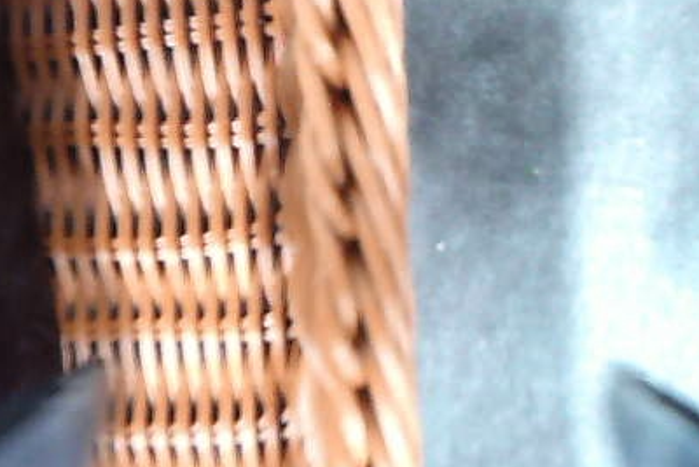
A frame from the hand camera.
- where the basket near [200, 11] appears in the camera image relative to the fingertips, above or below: above
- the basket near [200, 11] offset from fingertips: 1.4 inches to the left, 2.2 inches up and 2.2 inches forward
